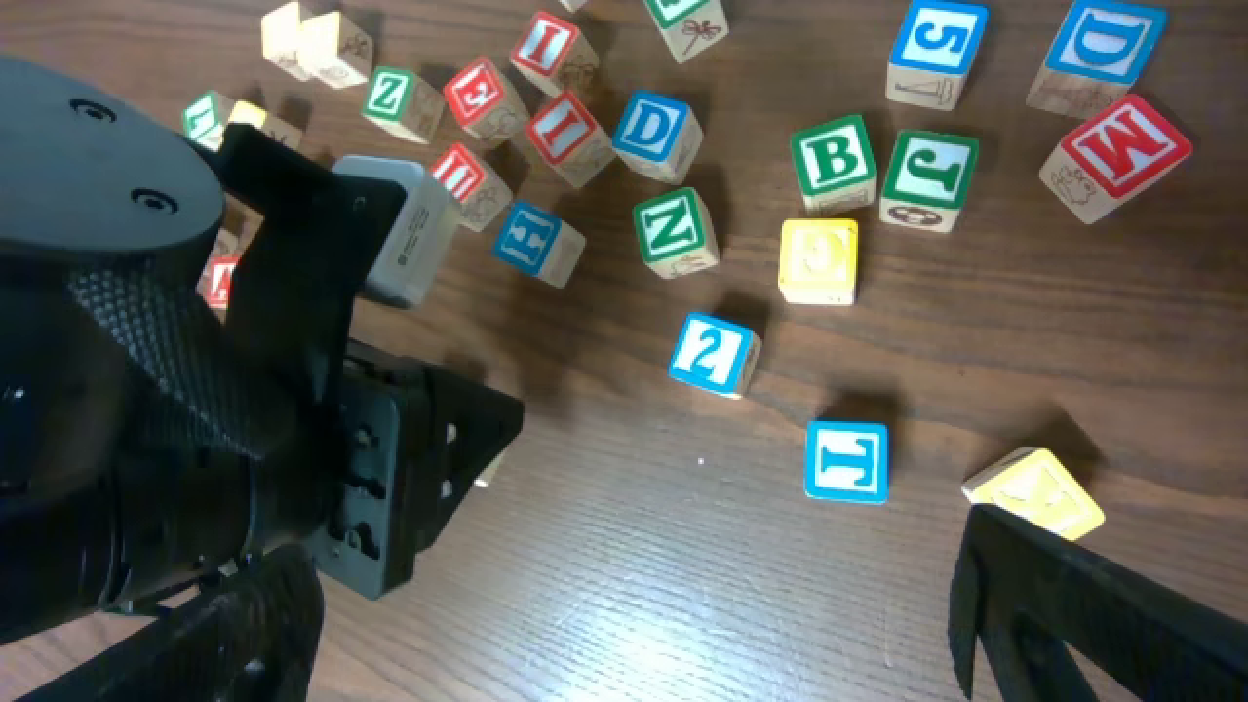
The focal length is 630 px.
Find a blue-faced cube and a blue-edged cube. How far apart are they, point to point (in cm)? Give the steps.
Blue-faced cube: at (539, 244), depth ≈ 30.6 cm
Blue-edged cube: at (847, 445), depth ≈ 24.6 cm
Difference in the image plane ≈ 15.5 cm
Depth difference = 30.6 - 24.6 = 6.0 cm
Distance = √(difference in the image plane² + depth difference²) = √(15.5² + 6.0²) = 16.6 cm
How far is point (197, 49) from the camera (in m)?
0.468
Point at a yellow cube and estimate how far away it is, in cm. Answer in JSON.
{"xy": [1028, 486], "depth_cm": 22.4}
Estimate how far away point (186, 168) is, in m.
0.116
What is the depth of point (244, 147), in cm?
18.4
